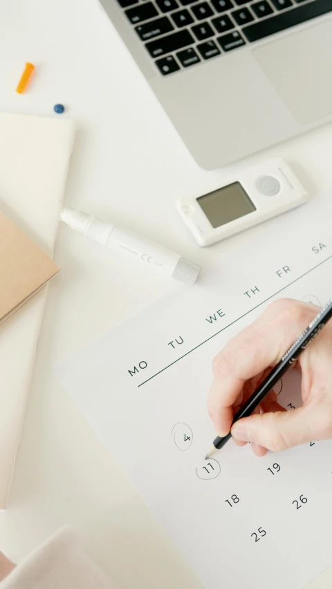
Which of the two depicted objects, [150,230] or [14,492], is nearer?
[14,492]

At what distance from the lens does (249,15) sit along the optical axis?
554 millimetres

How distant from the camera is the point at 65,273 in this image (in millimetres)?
469

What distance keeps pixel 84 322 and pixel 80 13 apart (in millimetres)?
372

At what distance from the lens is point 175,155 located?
0.53 m

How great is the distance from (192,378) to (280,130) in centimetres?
28

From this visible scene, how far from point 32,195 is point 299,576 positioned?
0.41 m

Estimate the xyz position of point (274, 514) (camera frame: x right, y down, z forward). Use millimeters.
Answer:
(87, 178, 402)

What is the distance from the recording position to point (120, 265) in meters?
0.48

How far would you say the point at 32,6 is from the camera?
567mm

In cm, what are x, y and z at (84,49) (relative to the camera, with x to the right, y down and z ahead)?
(-9, -28, 56)

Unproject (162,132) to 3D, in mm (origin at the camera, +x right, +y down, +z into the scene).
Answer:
(-3, -174, 535)

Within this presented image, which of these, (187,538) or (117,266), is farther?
(117,266)

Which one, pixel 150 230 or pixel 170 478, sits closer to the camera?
pixel 170 478

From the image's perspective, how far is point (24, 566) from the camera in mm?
306

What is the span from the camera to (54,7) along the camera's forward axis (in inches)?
22.5

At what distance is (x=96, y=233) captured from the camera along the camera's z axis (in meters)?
0.47

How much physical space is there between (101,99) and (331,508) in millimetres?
461

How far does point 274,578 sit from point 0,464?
233mm

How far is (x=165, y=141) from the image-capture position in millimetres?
531

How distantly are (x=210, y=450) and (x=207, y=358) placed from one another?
8 cm
